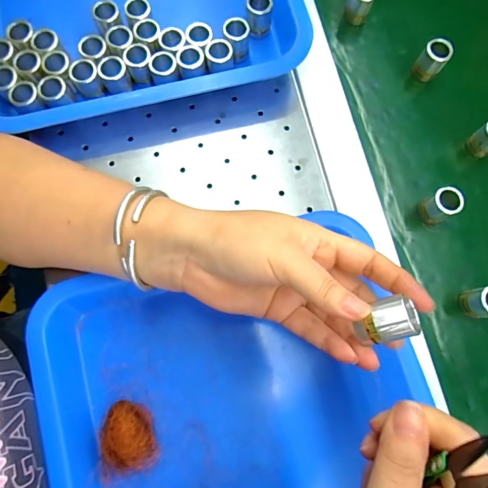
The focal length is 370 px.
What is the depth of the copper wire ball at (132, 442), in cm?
26.1
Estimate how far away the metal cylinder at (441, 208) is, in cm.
31.1
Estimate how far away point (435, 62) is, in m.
0.33
